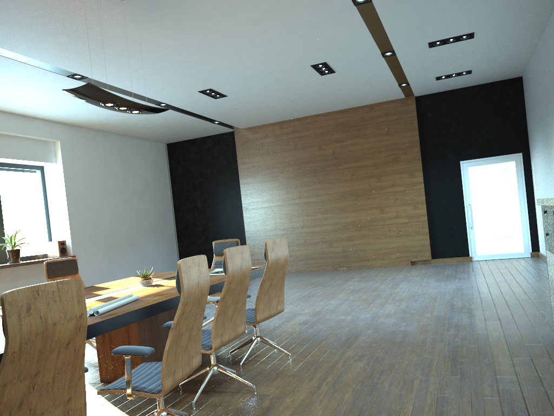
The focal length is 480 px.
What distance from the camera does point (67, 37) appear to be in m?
5.68

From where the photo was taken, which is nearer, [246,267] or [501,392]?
[501,392]

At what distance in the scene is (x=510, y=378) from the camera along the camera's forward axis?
3387 millimetres

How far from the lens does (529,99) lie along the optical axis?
9240 mm

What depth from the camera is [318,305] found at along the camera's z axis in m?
7.05

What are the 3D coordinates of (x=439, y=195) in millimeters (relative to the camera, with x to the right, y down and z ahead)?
(3557, -754, 10522)

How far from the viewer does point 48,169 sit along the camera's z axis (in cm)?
967

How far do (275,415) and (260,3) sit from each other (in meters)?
4.33

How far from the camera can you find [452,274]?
8.64m

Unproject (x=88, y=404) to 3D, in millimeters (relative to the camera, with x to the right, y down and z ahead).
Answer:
(-1483, 1377, 3781)

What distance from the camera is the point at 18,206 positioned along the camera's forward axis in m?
9.10

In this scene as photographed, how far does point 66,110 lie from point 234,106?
10.3ft

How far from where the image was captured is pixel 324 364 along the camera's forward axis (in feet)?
13.6

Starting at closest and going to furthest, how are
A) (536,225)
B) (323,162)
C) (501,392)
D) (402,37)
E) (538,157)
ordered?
(501,392), (402,37), (538,157), (536,225), (323,162)

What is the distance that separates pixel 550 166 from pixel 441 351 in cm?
513

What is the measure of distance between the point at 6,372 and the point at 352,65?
23.8 ft

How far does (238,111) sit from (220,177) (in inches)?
103

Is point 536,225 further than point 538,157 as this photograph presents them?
Yes

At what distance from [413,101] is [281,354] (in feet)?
25.3

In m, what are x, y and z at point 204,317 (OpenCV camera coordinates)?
(-0.52, 0.63, 3.43)

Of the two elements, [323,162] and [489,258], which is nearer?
[489,258]

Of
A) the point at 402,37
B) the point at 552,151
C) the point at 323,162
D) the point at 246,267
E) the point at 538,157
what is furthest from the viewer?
the point at 323,162

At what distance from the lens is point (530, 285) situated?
6836 millimetres
